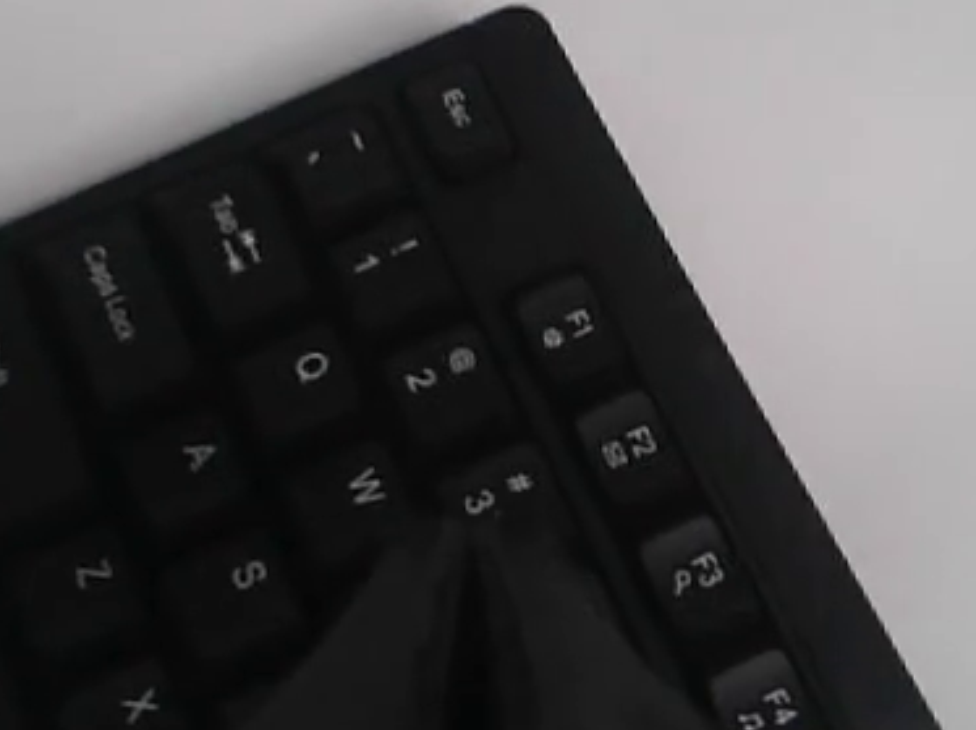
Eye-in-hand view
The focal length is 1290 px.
Moving forward 80 mm along where it's aimed, does the hand stay short of the keyboard at (53, 487)? Write 1 for yes and 0 for no. 0
lateral offset of the keyboard at (53, 487) from the gripper fingers? left 56 mm
